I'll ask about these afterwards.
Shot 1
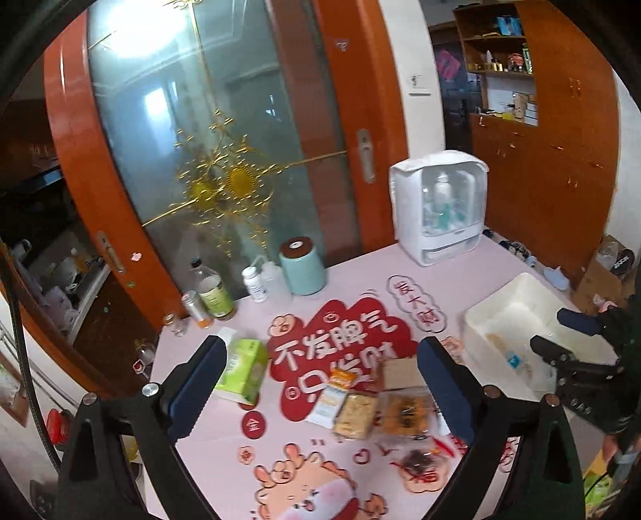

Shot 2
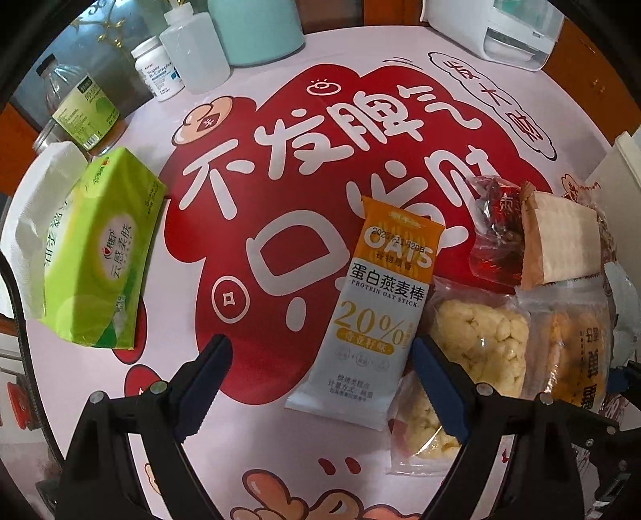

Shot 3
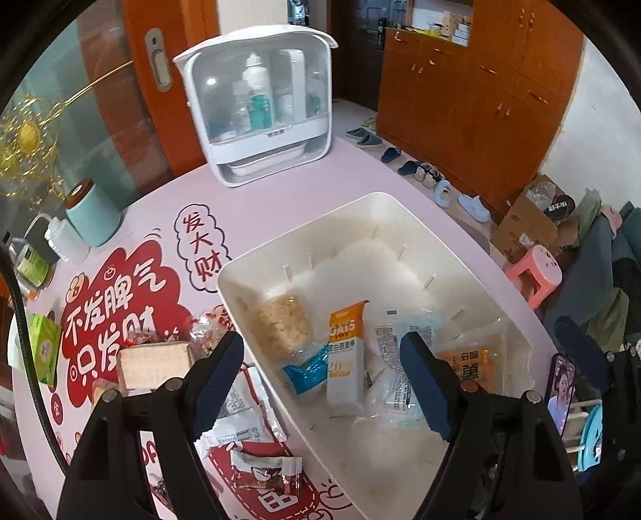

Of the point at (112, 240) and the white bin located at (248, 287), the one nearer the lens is the white bin located at (248, 287).
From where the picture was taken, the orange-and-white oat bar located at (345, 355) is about 0.246 metres away.
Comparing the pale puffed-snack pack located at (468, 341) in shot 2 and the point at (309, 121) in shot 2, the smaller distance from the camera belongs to the pale puffed-snack pack located at (468, 341) in shot 2.
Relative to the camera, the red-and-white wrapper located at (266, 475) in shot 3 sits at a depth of 0.196 metres.
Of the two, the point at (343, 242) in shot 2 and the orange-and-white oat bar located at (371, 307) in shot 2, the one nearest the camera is the orange-and-white oat bar located at (371, 307) in shot 2.
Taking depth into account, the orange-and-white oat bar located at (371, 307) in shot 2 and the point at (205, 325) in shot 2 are 0.101 metres apart.
